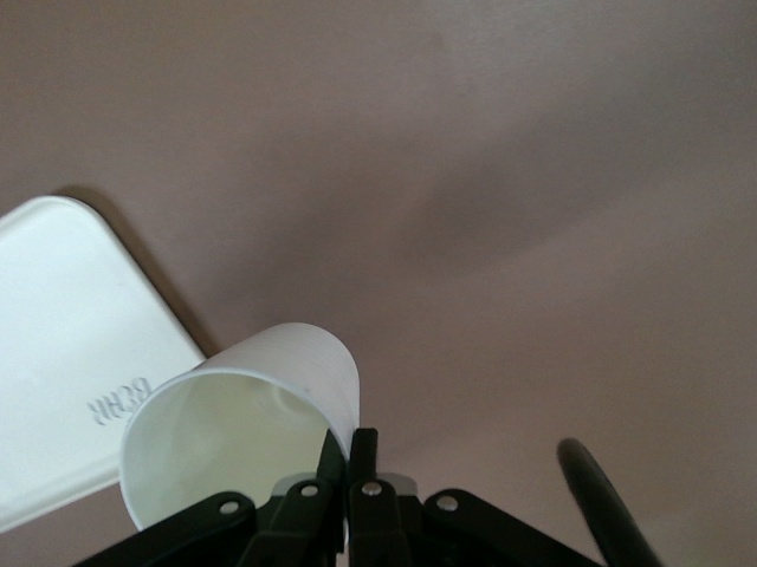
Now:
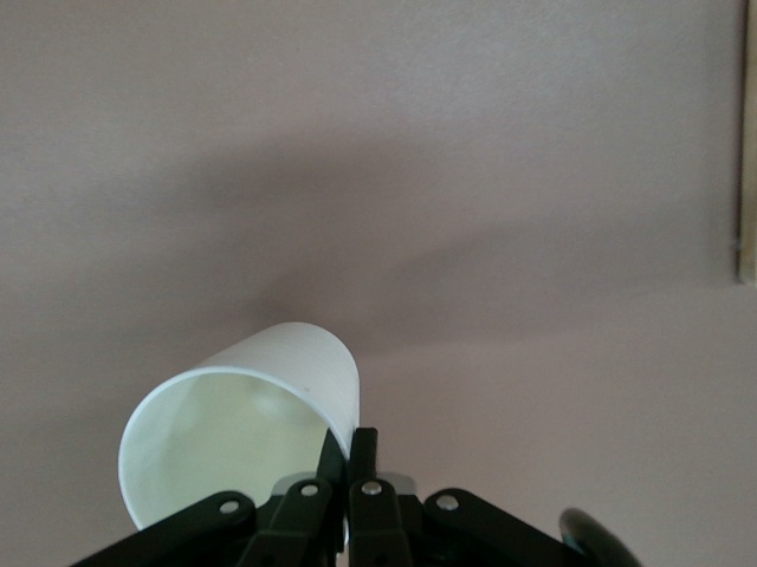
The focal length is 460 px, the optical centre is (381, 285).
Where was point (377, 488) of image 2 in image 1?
on the gripper
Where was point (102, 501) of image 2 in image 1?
[419, 454]
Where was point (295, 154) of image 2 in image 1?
[568, 74]
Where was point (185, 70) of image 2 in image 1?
[458, 28]
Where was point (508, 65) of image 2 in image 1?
out of view
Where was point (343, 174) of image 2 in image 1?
[616, 79]
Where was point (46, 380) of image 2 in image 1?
[361, 354]
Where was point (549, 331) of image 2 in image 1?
out of view
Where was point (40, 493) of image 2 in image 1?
hidden
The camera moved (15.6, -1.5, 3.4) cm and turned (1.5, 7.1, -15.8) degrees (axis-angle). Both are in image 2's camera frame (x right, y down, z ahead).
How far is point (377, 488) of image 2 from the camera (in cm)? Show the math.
In image 1: it moves with the camera, so can't triangulate
Estimated depth ~ 11.7 cm
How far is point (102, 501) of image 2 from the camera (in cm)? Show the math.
In image 1: (419, 454)
Lens distortion: small
With the camera's turn undone = (419, 454) rotated by (-1.5, -7.1, 15.8) degrees = (313, 464)
Disparity in x = 313 - 102 = 211 px
Pixels from centre = 313 - 381 = -68 px
Depth = (focal length * move right - pixels from centre * move ahead) / disparity = (460 * 15.6 - (-68) * 3.4) / 211 = (7176 - (-231.2)) / 211 = 7407.2 / 211 = 35.1 cm
